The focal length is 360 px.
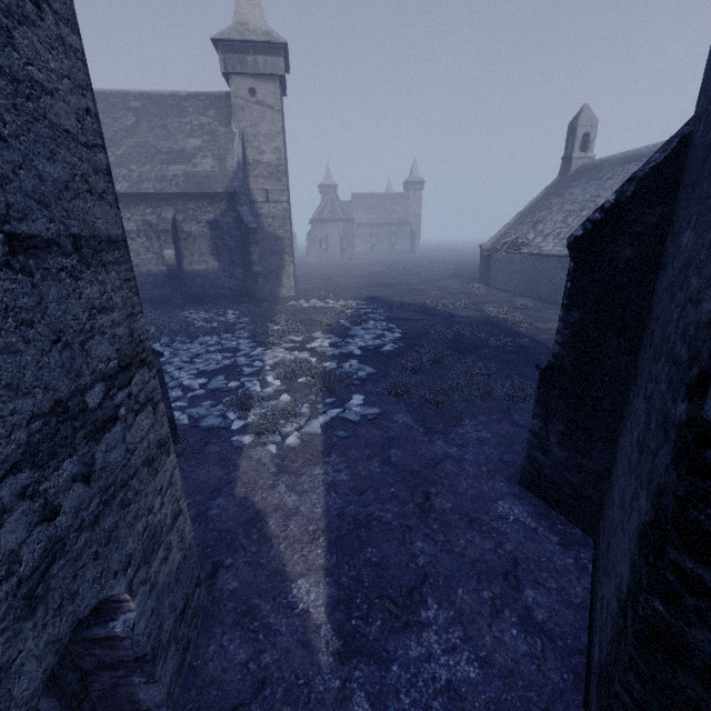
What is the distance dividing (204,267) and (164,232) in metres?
2.93

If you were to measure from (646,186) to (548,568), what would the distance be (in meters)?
4.71

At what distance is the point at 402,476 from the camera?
6.46 metres

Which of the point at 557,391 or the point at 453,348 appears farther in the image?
the point at 453,348

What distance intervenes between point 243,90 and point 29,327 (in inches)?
1055

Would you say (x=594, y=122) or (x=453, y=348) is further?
(x=594, y=122)

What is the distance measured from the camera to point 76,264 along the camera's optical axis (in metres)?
2.29

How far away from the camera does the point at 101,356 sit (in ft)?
8.21

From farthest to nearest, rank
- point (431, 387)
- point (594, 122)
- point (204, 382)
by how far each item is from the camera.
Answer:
point (594, 122) → point (204, 382) → point (431, 387)

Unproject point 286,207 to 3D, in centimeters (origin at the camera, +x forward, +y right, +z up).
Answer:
(2477, -484, 1033)

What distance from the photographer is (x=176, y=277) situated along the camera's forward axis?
22.0 m

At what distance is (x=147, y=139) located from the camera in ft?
72.6

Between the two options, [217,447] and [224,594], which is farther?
[217,447]

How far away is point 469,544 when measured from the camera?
5.00 meters

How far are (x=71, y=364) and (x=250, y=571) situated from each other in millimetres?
3748

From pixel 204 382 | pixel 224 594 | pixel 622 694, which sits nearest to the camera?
pixel 622 694

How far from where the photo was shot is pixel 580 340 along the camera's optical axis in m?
4.79

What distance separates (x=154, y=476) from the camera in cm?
319

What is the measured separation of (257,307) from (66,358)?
66.3ft

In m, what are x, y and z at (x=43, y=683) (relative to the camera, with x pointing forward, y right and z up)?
(1.85, -1.62, -1.71)

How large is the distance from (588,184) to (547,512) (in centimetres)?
2677

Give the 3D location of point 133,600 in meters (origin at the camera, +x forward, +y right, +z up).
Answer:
(2.73, -1.70, -1.88)

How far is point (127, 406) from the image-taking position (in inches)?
110
